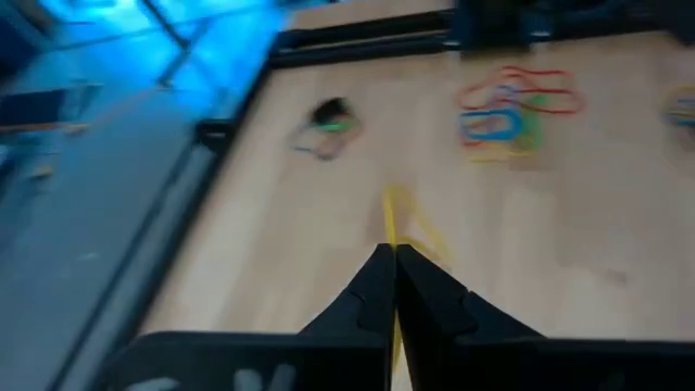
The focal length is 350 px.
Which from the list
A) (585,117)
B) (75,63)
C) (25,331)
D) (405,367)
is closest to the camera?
(405,367)

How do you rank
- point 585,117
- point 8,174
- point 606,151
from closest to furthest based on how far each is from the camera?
1. point 606,151
2. point 585,117
3. point 8,174

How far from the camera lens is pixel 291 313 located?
35.8 centimetres

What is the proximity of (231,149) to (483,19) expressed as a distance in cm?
39.0

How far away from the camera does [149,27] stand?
3.39 metres

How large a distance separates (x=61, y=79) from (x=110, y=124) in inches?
53.10

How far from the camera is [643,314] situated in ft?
0.86

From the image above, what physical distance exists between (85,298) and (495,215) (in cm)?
211.8

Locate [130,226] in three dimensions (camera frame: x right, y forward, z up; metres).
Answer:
(-1.235, 1.963, -0.152)

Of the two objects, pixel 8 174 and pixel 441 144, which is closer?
pixel 441 144

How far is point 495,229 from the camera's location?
0.34 m

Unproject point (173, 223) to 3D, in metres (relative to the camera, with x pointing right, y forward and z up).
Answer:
(-0.234, 0.462, -0.031)

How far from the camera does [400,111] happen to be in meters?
0.46

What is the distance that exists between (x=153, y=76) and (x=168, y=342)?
3.43 meters

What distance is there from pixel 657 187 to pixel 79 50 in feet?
16.16

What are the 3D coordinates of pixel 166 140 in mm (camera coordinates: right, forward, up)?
(-1218, 2316, 389)

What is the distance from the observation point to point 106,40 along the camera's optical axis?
11.940 feet

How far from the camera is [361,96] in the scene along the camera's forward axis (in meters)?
0.50

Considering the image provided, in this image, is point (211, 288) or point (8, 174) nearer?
point (211, 288)

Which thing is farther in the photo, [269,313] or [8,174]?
[8,174]

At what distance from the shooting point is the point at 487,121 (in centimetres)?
40.4

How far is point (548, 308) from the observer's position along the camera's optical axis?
286mm

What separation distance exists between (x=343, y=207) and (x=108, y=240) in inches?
81.58
